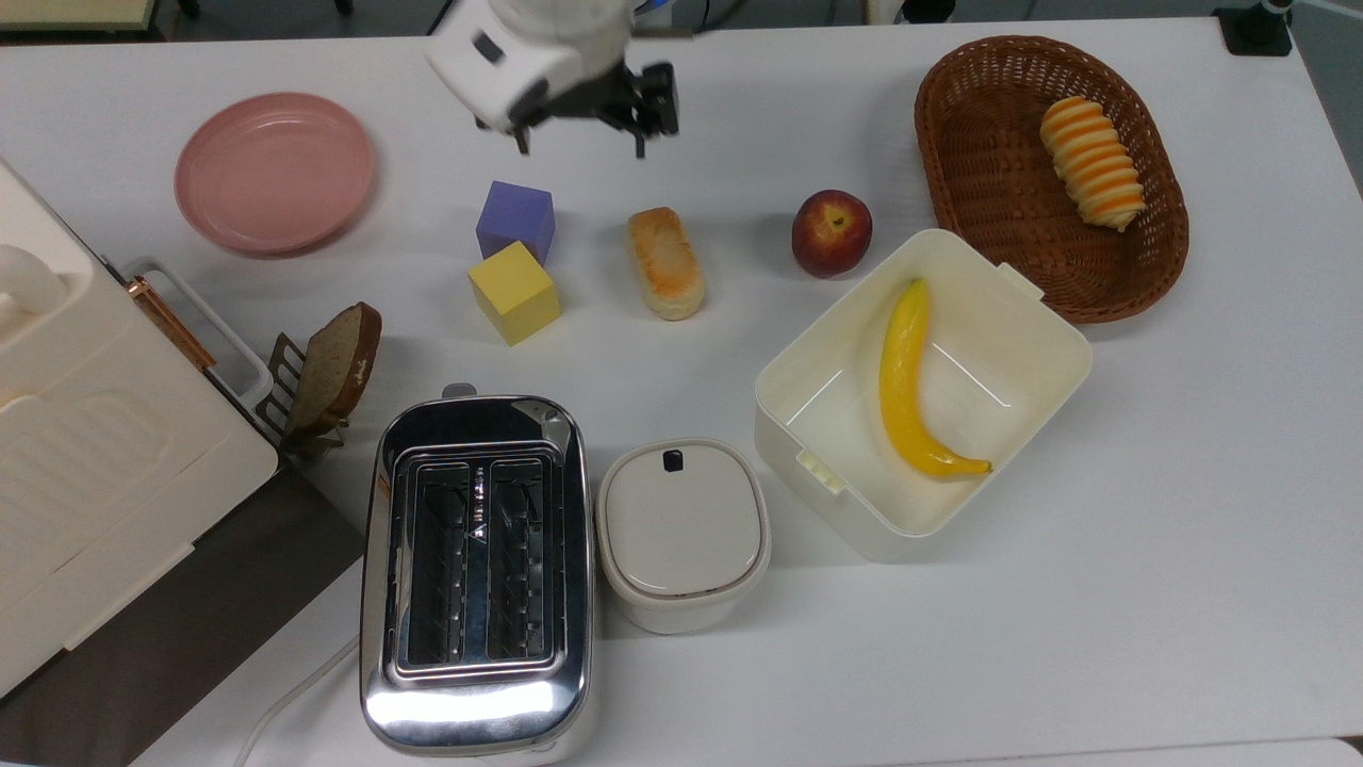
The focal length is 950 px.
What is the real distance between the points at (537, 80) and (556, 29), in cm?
3.5
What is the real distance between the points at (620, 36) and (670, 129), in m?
0.140
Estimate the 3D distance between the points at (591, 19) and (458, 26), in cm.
8.4
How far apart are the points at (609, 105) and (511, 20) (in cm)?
14.6
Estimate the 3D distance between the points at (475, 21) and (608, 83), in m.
0.101
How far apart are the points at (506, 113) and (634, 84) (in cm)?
13.2
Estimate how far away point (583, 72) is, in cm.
58.5
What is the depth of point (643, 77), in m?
0.670
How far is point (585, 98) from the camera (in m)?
0.625
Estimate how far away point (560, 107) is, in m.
0.635
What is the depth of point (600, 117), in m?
0.683
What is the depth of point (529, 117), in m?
0.688
